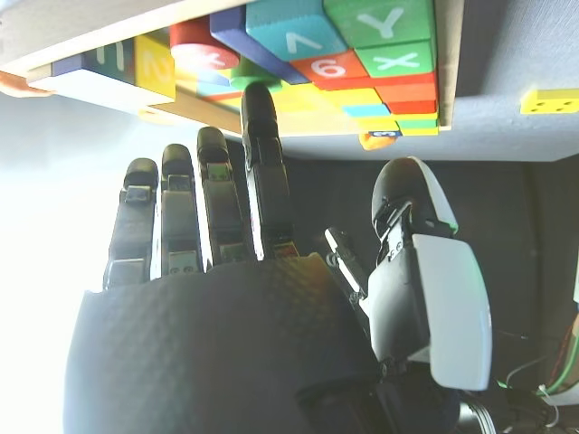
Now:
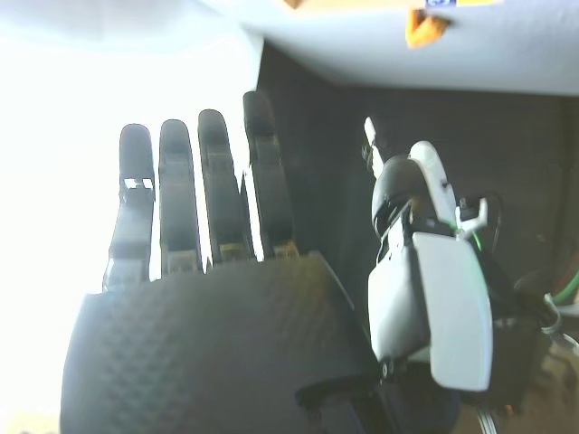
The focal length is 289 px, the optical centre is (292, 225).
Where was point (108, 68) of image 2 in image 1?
[27, 189]
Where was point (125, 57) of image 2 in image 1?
[47, 174]
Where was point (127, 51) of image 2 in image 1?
[48, 168]
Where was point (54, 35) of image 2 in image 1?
out of view
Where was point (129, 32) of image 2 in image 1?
[50, 150]
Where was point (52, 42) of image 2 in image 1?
out of view
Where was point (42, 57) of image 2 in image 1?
out of view
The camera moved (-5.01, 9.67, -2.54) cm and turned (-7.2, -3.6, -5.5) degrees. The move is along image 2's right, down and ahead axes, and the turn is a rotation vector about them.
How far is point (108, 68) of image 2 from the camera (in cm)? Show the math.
Same point in image 1: (27, 189)
Lens distortion: too large to triangulate
Estimated depth ≈ 38.6 cm
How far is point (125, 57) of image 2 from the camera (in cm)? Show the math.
Same point in image 1: (47, 174)
Lens distortion: too large to triangulate
Estimated depth ≈ 39.4 cm
